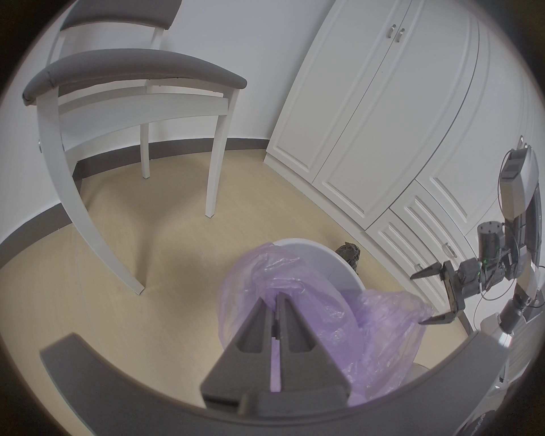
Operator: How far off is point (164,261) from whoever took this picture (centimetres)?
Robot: Point (164,261) sits about 34.5 centimetres away.
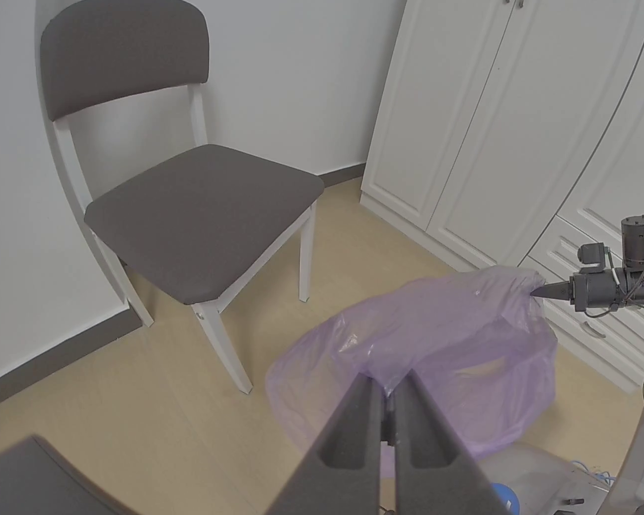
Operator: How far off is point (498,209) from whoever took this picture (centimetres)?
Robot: Point (498,209) sits about 74.9 centimetres away.
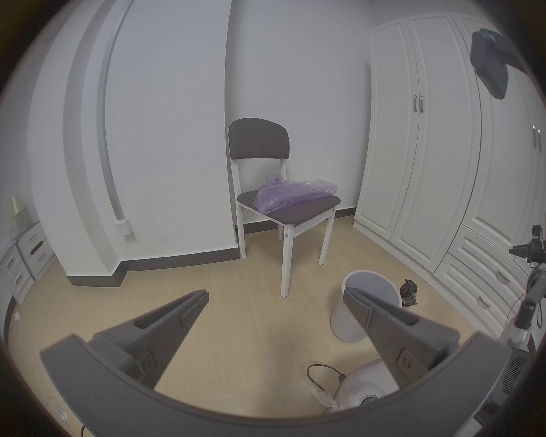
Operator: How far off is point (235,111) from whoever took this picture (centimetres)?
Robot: Point (235,111) sits about 78.6 centimetres away.
